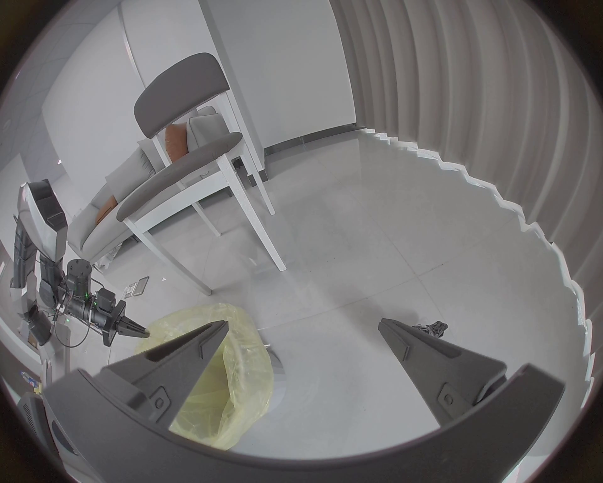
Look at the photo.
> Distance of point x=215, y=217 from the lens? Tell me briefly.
Depth: 1051 millimetres.
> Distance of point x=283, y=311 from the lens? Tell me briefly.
Depth: 483 millimetres.
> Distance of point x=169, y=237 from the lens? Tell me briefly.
Depth: 1093 millimetres.
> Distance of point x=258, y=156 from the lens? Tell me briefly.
Depth: 1105 millimetres.
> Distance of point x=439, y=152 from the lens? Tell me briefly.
Depth: 809 millimetres.
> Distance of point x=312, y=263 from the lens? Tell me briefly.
Depth: 578 millimetres.
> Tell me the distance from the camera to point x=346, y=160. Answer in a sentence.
It's roughly 1134 millimetres from the lens.
